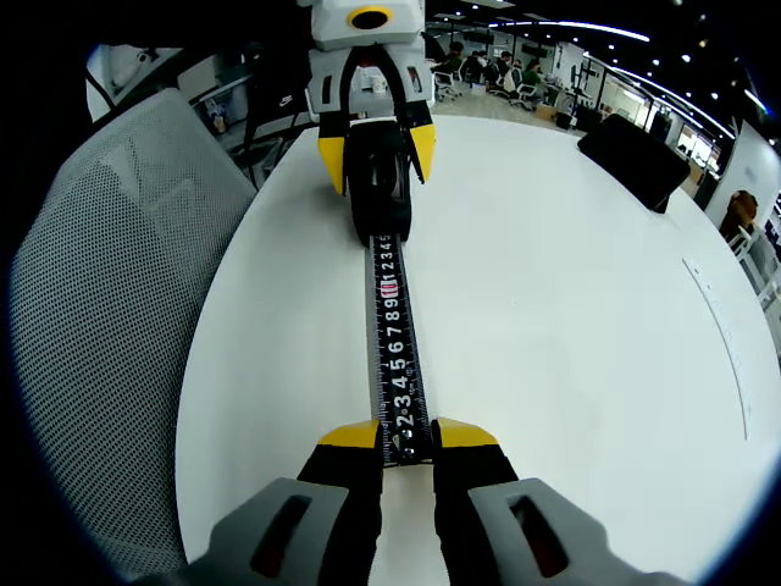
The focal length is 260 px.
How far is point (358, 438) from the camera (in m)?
0.09
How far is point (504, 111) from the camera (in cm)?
304.2
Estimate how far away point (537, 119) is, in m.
3.02
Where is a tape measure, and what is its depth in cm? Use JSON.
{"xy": [403, 409], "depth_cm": 12.0}
